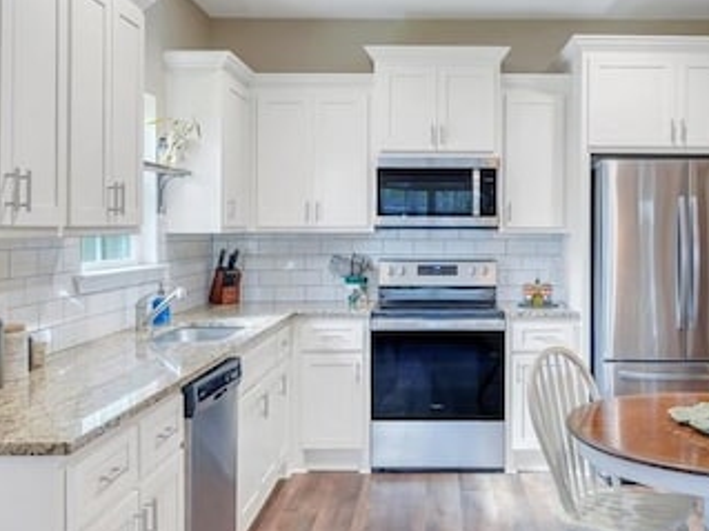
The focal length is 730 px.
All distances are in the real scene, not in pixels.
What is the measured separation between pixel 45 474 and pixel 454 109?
3.15 m

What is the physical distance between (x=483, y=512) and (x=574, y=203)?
182cm

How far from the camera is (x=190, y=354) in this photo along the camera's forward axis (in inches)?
116

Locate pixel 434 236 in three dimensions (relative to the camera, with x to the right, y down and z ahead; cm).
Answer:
(53, -19, 477)

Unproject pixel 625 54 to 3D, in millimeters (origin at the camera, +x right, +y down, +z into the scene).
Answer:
(1564, -1218, 4034)

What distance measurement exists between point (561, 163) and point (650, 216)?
76 centimetres

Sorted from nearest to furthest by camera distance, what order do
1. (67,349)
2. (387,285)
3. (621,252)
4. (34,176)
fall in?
1. (34,176)
2. (67,349)
3. (621,252)
4. (387,285)

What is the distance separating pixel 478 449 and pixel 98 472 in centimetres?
269

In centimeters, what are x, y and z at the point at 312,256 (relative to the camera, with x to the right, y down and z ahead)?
(-26, -6, 490)

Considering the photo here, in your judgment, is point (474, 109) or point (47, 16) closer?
point (47, 16)

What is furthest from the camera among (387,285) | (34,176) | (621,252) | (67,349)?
(387,285)

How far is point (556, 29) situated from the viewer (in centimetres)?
468

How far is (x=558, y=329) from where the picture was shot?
163 inches

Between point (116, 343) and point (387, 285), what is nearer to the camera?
point (116, 343)

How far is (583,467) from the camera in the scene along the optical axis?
2739 millimetres

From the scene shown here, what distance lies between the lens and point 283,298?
16.2 ft

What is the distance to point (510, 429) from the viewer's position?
4234 millimetres

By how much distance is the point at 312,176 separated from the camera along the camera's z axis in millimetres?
4613

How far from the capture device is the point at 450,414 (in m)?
4.26

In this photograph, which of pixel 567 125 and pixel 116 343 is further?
pixel 567 125

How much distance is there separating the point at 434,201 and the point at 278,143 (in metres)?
1.05

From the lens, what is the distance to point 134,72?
294 cm

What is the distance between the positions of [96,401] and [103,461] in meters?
0.26
